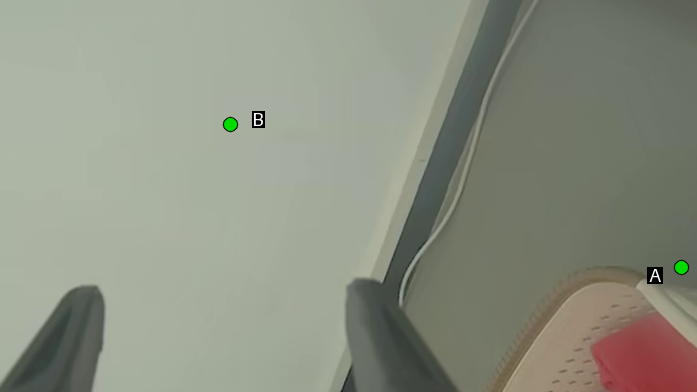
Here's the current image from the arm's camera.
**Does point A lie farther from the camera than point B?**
no

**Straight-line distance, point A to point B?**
48.6 centimeters

